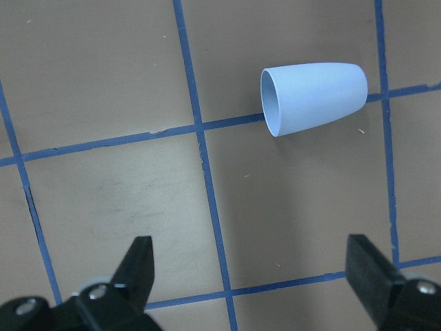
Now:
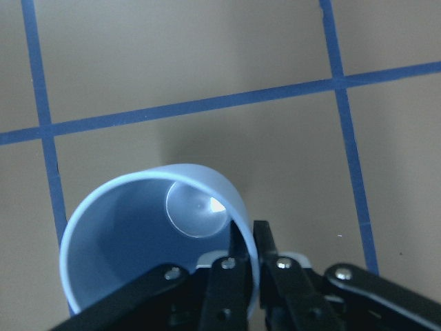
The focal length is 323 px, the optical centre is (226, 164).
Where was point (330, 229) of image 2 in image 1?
[158, 32]
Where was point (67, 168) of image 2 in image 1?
out of view
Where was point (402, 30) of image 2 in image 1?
out of view
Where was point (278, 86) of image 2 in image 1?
out of view
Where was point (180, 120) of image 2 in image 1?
out of view
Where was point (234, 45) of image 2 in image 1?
out of view
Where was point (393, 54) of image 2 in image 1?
out of view
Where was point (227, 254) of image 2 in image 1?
on the gripper
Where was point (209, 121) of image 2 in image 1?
out of view
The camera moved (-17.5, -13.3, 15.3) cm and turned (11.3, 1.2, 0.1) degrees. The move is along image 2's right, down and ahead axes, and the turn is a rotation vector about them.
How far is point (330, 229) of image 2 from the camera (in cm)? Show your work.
Same point in image 1: (158, 32)
Lens distortion: small
Without the rotation = (158, 32) rotated by (-11.3, -1.2, -0.1) degrees = (155, 101)
Disparity in x = 155 − 330 = -175 px
Pixels from centre = 155 − 226 = -71 px
Depth = (focal length × move right − pixels from centre × move ahead) / disparity = (323 × (-17.5) − (-71) × 15.3) / (-175) = (-5652.5 − (-1086.3)) / (-175) = -4566.2 / (-175) = 26.1 cm
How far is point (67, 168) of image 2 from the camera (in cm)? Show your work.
Same point in image 1: out of view, so can't triangulate
Estimated depth ≈ 25.4 cm
